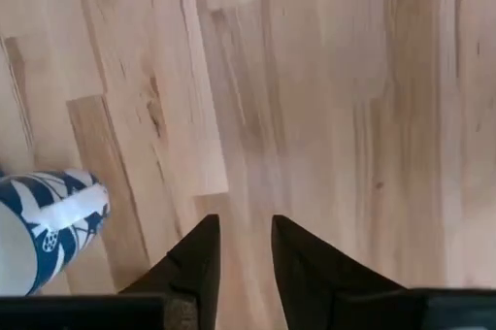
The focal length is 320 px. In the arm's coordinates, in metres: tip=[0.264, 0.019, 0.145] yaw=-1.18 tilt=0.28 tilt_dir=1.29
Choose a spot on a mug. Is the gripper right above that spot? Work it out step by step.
Mug: at (12, 226)
Spot straight below the gripper: (272, 163)
Offset right in the image ≈ -0.149 m
Offset up in the image ≈ -0.028 m
Image right, in the arm's axes = (cos(yaw), sin(yaw)) = (cos(-1.18), sin(-1.18)) = (0.381, -0.925)
Image up, in the arm's axes = (-sin(yaw), cos(yaw)) = (0.925, 0.381)
Move = offset right × image right + offset up × image up = -0.149 × (0.381, -0.925) + (-0.028) × (0.925, 0.381) = (-0.083, 0.127) m
Goal = tip + move = (0.264, 0.019) + (-0.083, 0.127) = (0.181, 0.146) m
Length of the move = √((-0.083)² + 0.127²) = 0.152 m
Lined up (within 0.02 m)? 0.152 ≥ 0.02, so no
